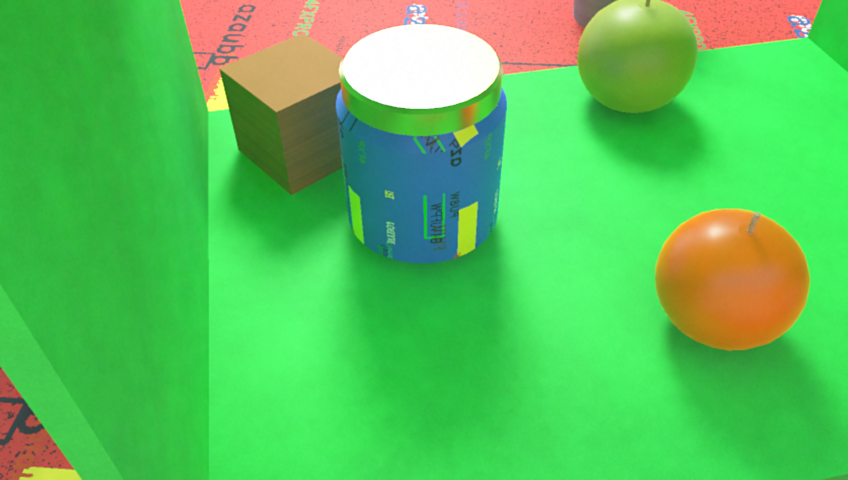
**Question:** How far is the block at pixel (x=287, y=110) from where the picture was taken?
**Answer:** The block at pixel (x=287, y=110) sits about 37.6 centimeters away.

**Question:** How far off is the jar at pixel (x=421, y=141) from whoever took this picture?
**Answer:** 31.6 centimeters from the camera.

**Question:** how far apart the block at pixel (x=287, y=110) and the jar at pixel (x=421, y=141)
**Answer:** I'd say 9.5 centimeters.

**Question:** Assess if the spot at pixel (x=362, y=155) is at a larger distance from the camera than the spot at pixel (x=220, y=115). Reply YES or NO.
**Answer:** NO

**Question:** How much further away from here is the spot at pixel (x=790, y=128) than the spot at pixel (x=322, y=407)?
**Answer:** Roughly 13.9 centimeters.

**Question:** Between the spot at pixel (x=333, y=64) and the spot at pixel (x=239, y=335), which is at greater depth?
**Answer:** The spot at pixel (x=333, y=64), it's more distant.

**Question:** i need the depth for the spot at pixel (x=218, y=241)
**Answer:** I'd estimate 38.6 centimeters.

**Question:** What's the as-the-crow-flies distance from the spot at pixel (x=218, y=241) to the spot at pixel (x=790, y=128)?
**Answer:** Close to 35.1 centimeters.

